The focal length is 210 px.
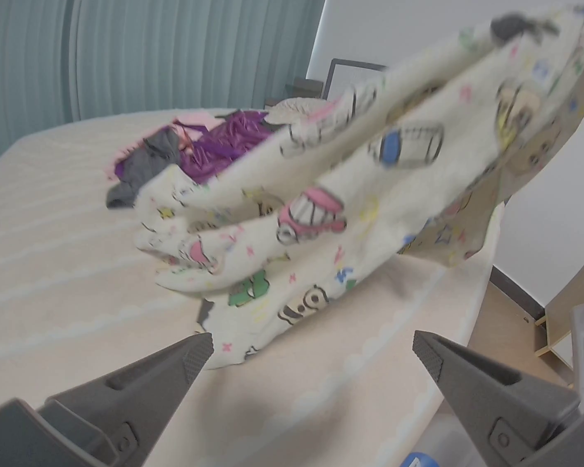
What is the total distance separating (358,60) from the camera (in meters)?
1.210

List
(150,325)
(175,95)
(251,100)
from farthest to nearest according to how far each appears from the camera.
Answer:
(251,100) → (175,95) → (150,325)

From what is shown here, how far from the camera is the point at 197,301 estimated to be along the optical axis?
0.202 metres

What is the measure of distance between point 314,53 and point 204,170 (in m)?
1.880

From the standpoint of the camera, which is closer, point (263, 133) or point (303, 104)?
point (263, 133)

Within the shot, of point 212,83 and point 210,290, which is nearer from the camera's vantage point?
point 210,290

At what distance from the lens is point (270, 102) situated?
1.646 meters

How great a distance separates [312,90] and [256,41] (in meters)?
0.581

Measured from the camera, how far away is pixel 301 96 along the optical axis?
164.3 centimetres

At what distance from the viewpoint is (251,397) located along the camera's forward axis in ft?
0.464

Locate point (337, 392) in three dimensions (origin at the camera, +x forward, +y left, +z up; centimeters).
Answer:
(15.1, -3.6, -13.3)

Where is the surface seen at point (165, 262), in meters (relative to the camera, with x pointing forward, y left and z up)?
(0.229, 0.147, -0.034)

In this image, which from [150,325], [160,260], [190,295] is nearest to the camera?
[150,325]

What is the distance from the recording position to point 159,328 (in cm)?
17.1

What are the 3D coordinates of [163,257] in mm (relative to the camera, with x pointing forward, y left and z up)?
(233, 152, -29)

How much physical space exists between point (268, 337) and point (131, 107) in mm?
1620

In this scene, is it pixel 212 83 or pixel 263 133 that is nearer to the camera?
pixel 263 133

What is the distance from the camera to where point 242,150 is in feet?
1.220

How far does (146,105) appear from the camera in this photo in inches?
44.15

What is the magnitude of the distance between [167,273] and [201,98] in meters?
1.572

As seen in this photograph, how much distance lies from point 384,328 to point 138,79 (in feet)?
5.537

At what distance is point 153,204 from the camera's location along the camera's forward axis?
227 mm

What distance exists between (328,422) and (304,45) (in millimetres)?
2176
